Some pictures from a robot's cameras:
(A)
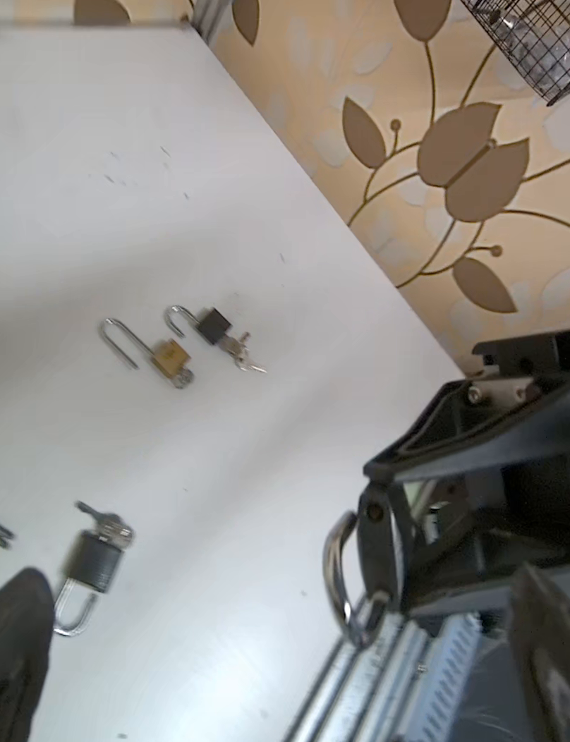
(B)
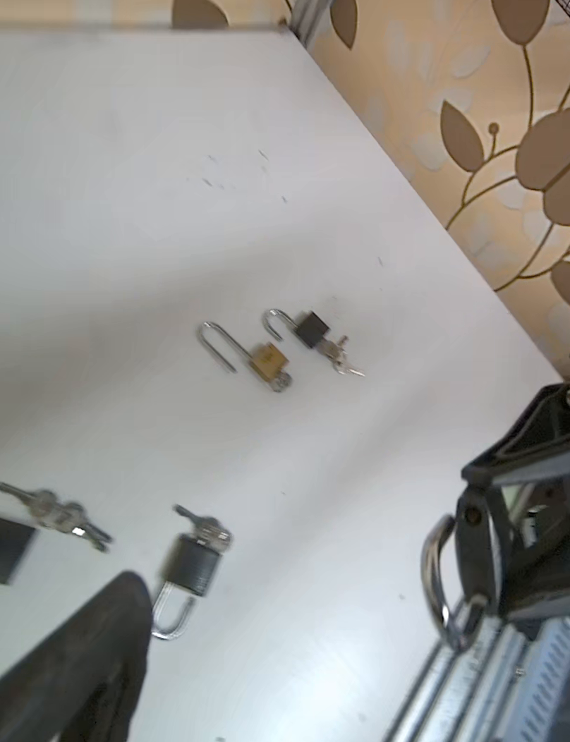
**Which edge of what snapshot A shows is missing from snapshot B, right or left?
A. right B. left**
A. right

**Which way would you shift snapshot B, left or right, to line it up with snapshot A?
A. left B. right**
A. left

